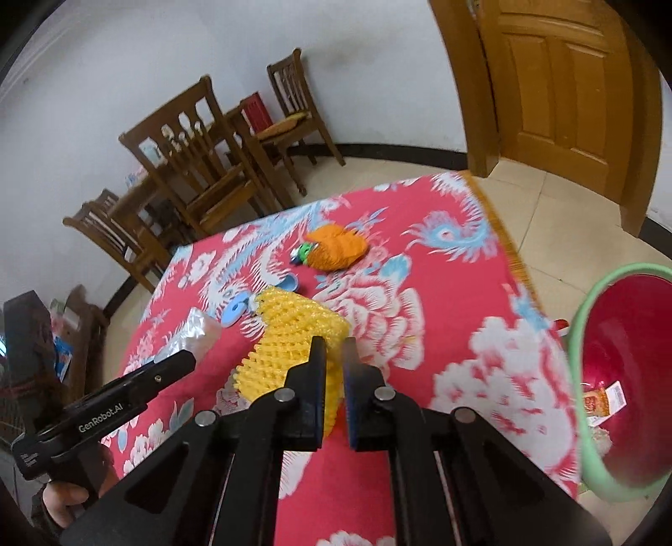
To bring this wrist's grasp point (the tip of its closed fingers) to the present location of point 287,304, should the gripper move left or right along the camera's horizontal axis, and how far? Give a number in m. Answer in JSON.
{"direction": "left", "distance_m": 0.029}

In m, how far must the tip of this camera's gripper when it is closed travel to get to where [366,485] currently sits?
0.103

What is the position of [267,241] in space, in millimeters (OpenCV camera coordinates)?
(-95, -53, 362)

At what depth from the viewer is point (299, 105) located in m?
1.508

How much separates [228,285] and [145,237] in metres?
1.002

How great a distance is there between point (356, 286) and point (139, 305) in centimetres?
230.1

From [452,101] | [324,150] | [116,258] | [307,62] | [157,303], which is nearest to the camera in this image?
[157,303]

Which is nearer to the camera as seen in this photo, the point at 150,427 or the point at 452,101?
the point at 150,427

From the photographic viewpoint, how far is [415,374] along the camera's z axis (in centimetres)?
17.1

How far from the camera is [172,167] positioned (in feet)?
2.692

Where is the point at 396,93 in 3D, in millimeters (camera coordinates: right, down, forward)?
(338, -996, 1099)

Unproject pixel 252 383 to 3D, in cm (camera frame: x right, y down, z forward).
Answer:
(-5.2, 6.8, 15.2)

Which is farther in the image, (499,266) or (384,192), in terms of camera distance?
(384,192)

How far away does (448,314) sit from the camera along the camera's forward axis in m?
0.191

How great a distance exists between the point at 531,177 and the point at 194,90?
1.593 m

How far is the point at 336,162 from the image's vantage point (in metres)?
1.829

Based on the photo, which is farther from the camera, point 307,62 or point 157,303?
point 307,62

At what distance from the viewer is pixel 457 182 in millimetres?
294

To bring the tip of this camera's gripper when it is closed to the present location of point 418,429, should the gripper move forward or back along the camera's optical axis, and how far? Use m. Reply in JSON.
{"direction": "back", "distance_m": 0.068}

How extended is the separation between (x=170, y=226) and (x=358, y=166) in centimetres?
125.7

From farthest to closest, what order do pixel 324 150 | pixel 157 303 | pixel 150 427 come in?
pixel 324 150 → pixel 157 303 → pixel 150 427

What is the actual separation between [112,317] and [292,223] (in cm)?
276.2

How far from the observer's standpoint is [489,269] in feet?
0.649

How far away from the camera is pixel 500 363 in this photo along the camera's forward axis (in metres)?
0.148

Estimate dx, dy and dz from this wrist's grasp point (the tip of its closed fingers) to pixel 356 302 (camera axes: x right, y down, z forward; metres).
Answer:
(0.019, -0.015, 0.105)

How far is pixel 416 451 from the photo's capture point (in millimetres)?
53

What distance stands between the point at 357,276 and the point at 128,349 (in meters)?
0.419
